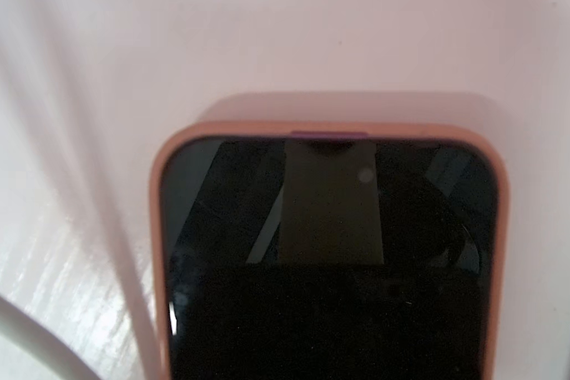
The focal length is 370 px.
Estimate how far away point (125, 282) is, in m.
0.090
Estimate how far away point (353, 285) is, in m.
0.078
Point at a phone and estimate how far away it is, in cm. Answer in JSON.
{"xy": [359, 364], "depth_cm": 8.0}
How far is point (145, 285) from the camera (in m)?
0.090
